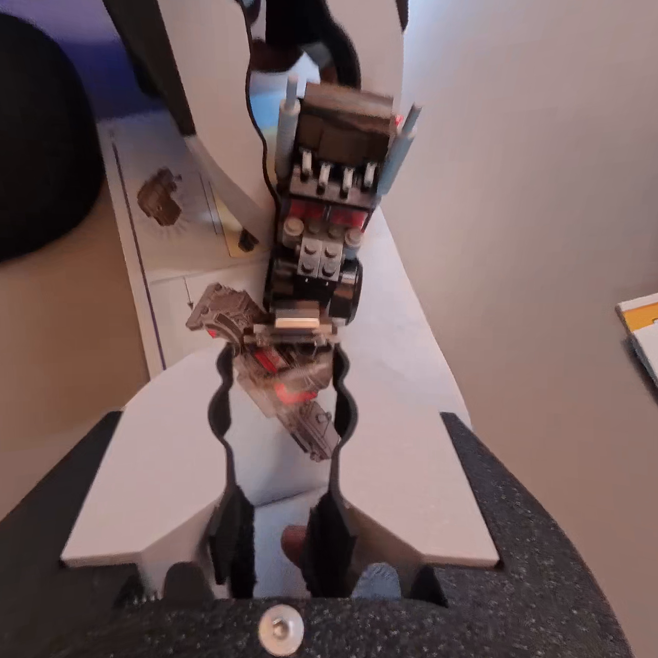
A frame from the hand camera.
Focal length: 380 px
Depth comparison between the point at (203, 489) and the point at (626, 13): which is farther? -> The point at (626, 13) is the more distant one.
From the camera's point of view, which is nearer: the point at (297, 530) or the point at (483, 417)? -> That would be the point at (297, 530).
Measure the straight-line distance from the point at (297, 530) to the point at (626, 13). I need it in centimeters. -> About 36.9 cm, straight-line.
Please report the distance between the lens and the point at (432, 154). I need it in centimeters. -> Close to 22.1 cm.
